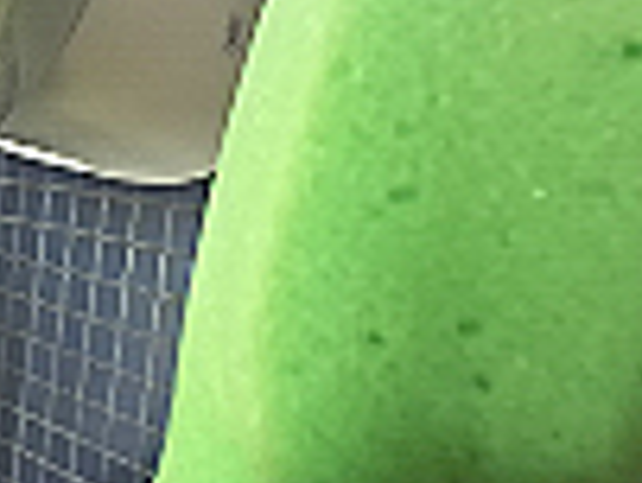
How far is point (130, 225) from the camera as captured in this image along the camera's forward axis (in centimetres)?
63.0

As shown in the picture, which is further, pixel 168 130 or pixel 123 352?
pixel 123 352

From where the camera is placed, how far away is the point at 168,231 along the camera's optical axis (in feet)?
2.01

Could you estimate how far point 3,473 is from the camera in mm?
708

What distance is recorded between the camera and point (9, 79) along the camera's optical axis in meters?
0.28

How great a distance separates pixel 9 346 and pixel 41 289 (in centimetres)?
10.3

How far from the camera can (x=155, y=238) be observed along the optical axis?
0.62m

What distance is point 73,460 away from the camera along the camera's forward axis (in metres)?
0.66

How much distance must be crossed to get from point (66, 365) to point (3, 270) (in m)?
0.17

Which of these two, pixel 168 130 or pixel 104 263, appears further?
pixel 104 263

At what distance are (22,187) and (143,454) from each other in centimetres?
38.4

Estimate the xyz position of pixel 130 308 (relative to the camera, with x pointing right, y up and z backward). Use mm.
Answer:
(-225, -79, -630)

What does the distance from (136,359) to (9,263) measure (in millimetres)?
249

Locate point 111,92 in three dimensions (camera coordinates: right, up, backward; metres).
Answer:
(-0.154, 0.111, -0.391)

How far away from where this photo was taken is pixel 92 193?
65.2cm

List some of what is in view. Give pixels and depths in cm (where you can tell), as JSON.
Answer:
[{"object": "floor", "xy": [41, 352], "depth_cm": 68.2}, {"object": "bright green sponge", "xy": [505, 238]}]

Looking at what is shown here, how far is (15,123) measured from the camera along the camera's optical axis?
0.38 meters

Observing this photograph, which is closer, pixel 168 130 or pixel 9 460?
pixel 168 130
